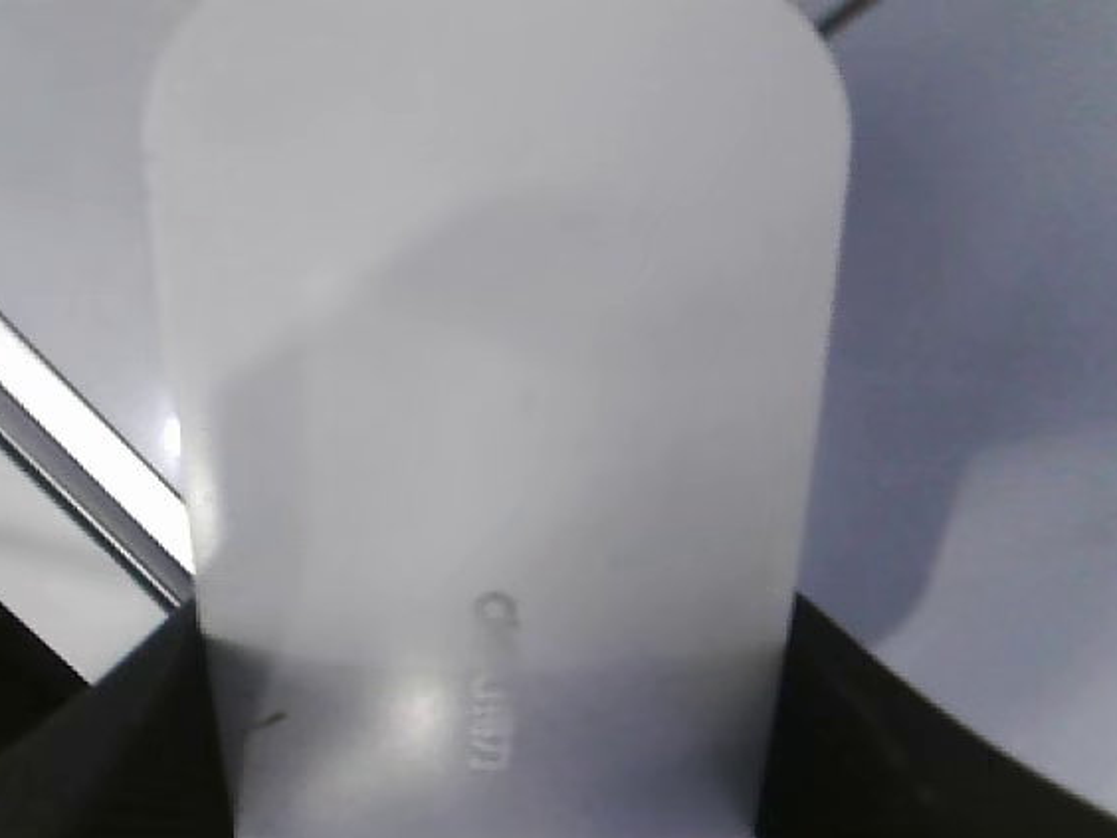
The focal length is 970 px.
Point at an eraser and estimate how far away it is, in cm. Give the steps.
Pixel: (498, 397)
Edges: (185, 475), (809, 475)
Apparent size = 809 − 185 = 624 px
Real size ≈ 5.8 cm
Distance from the camera = focal length × real size / apparent size = 970 × 5.8 / 624 = 9.0 cm
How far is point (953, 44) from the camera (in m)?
0.139
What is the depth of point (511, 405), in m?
0.088
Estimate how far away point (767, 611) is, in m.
0.095
